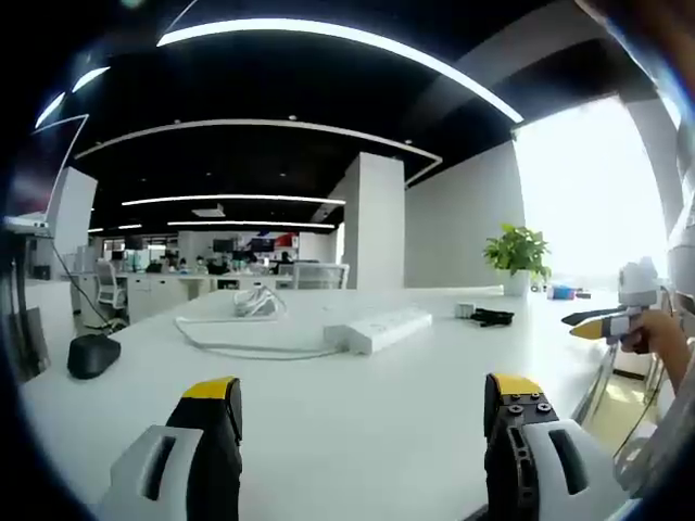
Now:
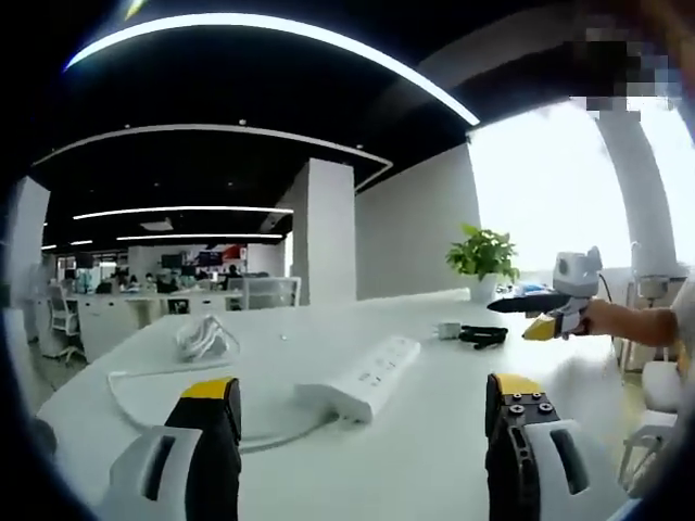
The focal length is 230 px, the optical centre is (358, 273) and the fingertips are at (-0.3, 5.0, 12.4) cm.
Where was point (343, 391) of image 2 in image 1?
[356, 329]
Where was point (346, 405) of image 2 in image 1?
[356, 340]
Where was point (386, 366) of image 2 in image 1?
[396, 323]
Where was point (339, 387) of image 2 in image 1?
[353, 326]
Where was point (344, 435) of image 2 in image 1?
[348, 359]
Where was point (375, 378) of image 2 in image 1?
[382, 327]
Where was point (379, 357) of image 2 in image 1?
[393, 318]
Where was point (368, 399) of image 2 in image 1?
[372, 337]
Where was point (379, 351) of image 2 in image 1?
[395, 314]
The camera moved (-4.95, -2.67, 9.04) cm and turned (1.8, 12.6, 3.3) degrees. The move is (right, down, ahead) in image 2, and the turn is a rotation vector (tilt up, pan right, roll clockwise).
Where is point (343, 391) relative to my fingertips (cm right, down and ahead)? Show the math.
Match in image 1: (356, 329)
Lens distortion: too large to triangulate
Depth by eye ≈ 19.9 cm
Right of the camera ≈ -1.4 cm
Down from the camera ≈ 11.2 cm
From the fingertips = (right, down, depth) − fingertips = (-1.4, 11.2, 19.9) − (-0.3, 5.0, 12.4) = (-1.1, 6.2, 7.5) cm
Between the fingers? no
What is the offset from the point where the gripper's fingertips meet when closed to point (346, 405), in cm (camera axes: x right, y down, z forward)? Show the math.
Match in image 1: (356, 340)
Lens distortion: too large to triangulate
Depth by eye ≈ 19.3 cm
Right of the camera ≈ -1.1 cm
Down from the camera ≈ 12.5 cm
From the fingertips = (right, down, depth) − fingertips = (-1.1, 12.5, 19.3) − (-0.3, 5.0, 12.4) = (-0.8, 7.5, 6.9) cm
Between the fingers? no
